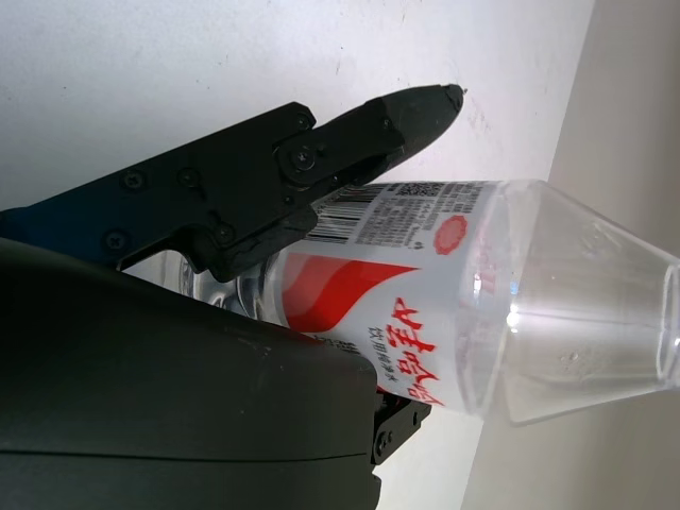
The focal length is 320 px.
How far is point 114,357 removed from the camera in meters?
0.05

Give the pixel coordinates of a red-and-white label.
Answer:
(372, 308)

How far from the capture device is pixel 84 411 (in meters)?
0.04

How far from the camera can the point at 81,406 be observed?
43mm
